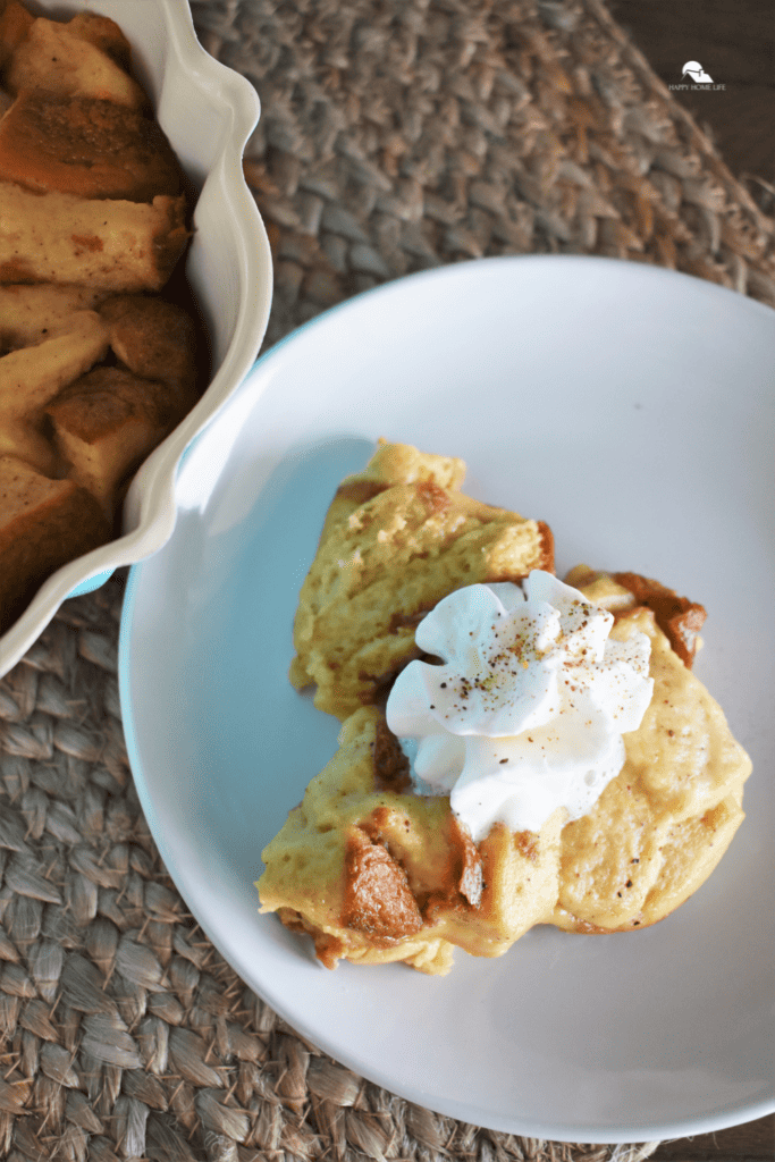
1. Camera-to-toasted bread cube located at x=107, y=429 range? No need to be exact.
30 cm.
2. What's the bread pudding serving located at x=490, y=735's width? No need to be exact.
12 cm.
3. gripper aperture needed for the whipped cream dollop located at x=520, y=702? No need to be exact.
6 cm.
